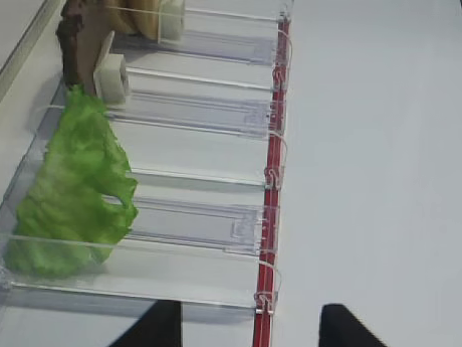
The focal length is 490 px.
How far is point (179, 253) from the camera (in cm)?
33.2
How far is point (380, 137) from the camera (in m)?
0.42
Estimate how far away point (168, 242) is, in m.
0.34
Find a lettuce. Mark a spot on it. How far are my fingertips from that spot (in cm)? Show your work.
Where the fingertips would meet: pixel (255, 326), depth ≈ 12.2 cm
Lettuce: pixel (74, 201), depth ≈ 29.0 cm
Forward = object depth − fingertip depth = 29.0 − 12.2 = 16.8 cm
Right of the fingertips ≈ -10.7 cm
Down from the fingertips ≈ -4.0 cm
Straight-line distance = √(forward² + right² + down²) = √(16.8² + (-10.7)² + (-4.0)²) = 20.3 cm
